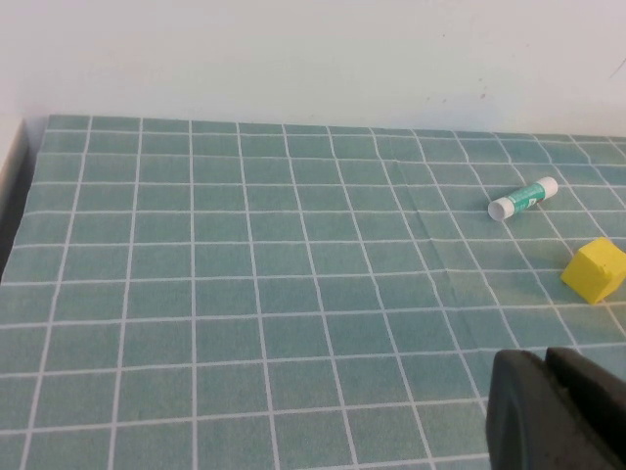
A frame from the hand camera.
What depth would a depth sensor at the camera report for the point at <171, 377>? Reply in plain English.
Answer: Measured from the camera, the point at <171, 377> is 0.391 meters away.
Is the point at <520, 136> nearer to the point the photo was taken from than the point at <322, 28>?
Answer: no
In this image, which is closer: the point at <93, 442> or the point at <59, 290>? Reply in plain English.
Answer: In the comparison between the point at <93, 442> and the point at <59, 290>, the closer to the camera is the point at <93, 442>.
